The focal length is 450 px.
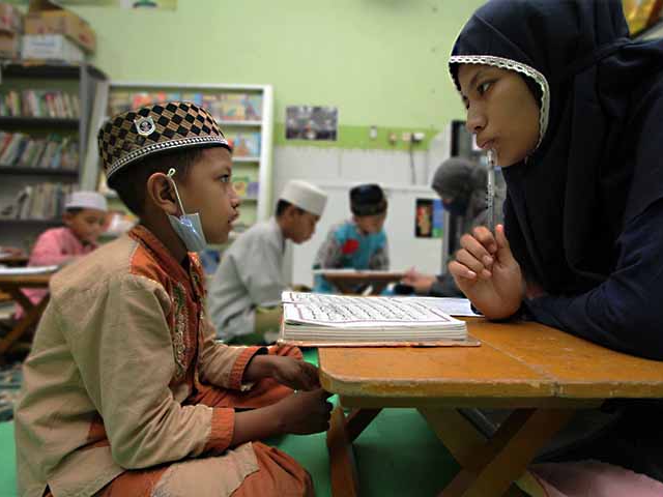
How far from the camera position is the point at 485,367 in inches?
19.5

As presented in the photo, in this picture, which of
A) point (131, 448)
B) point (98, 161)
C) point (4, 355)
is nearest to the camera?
point (131, 448)

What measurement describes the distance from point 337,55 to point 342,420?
12.3 ft

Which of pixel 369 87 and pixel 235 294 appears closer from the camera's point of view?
pixel 235 294

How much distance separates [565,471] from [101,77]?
16.2 ft

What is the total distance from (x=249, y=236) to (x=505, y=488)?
207 centimetres

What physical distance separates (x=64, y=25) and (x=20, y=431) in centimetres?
448

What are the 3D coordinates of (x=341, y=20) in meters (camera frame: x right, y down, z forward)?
(0.07, -1.72, 3.37)

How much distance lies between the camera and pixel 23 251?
14.4ft

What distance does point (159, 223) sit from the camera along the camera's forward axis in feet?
2.91

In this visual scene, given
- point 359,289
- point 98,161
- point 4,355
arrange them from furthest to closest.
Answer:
point 98,161 → point 359,289 → point 4,355

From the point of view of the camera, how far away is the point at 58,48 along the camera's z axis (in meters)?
4.13

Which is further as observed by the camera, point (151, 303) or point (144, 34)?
point (144, 34)

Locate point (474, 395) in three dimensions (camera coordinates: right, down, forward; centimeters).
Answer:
(14, 14, 44)

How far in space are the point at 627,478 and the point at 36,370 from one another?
92cm

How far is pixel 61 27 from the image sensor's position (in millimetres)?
4078

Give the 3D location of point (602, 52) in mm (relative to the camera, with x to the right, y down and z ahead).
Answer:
(461, -334, 757)

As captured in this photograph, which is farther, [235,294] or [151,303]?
[235,294]

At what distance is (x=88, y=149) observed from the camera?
168 inches

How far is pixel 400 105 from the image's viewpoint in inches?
168

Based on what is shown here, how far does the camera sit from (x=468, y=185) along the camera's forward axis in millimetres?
2840

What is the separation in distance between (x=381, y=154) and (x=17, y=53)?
11.6 ft

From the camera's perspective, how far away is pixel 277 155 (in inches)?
179
